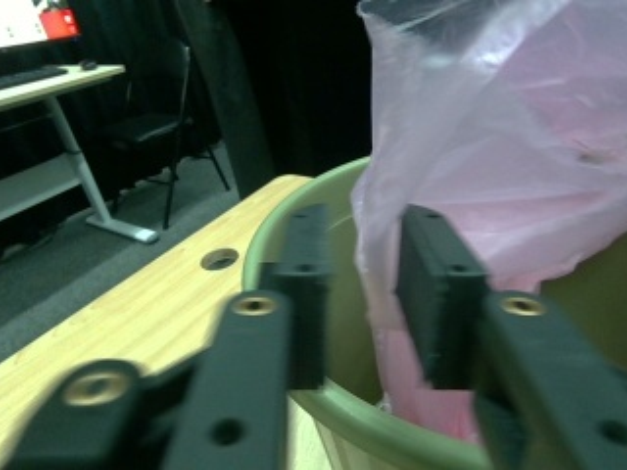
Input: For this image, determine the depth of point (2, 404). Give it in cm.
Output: 39.8
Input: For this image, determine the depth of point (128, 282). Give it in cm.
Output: 54.1
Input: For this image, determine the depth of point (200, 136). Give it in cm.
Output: 245.9
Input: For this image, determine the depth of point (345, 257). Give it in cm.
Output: 26.8
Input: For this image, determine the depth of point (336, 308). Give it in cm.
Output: 26.5
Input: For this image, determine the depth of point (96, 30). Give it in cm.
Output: 206.0
